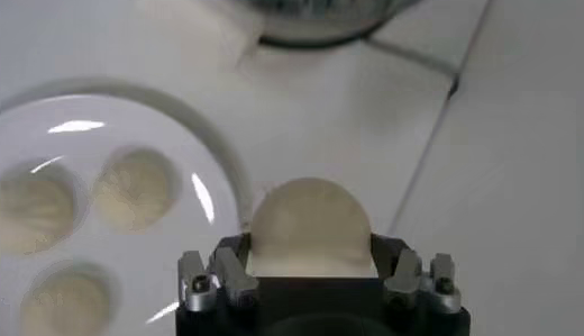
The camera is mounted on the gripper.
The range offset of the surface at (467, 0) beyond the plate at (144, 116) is 16.2 centimeters.
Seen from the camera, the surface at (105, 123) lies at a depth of 42.7 centimeters.
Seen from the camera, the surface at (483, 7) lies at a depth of 62.4 centimeters.
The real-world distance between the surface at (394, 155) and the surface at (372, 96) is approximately 10.0 centimeters.
